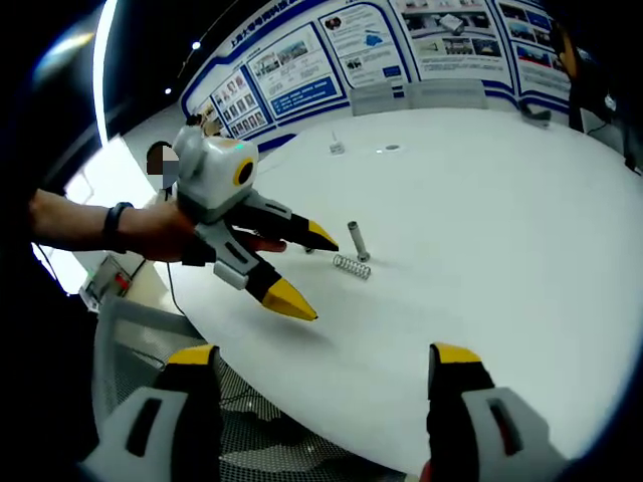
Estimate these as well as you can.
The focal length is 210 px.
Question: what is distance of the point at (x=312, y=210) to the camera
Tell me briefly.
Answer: Around 410 millimetres.

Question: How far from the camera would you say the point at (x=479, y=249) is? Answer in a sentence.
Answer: It's roughly 210 millimetres from the lens.

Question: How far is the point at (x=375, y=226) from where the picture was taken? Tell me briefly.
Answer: Depth: 311 millimetres.

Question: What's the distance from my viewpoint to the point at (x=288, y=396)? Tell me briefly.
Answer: About 174 millimetres from the camera.

